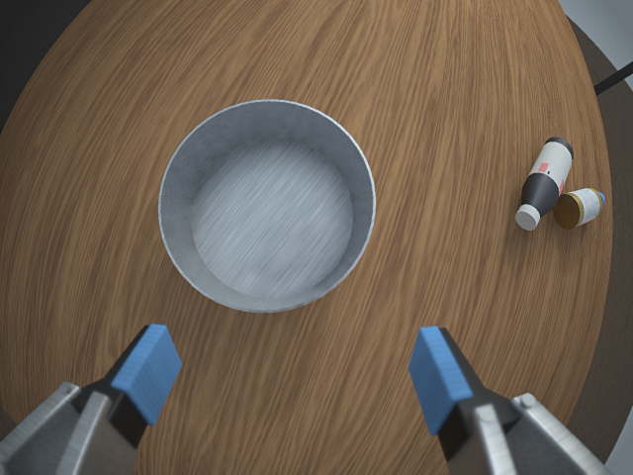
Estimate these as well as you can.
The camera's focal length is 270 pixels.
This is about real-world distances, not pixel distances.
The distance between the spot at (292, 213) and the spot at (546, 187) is 30 cm.
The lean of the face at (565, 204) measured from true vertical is 0°.
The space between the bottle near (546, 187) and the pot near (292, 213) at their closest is 20 cm.
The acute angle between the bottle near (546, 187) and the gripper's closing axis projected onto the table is 43°.
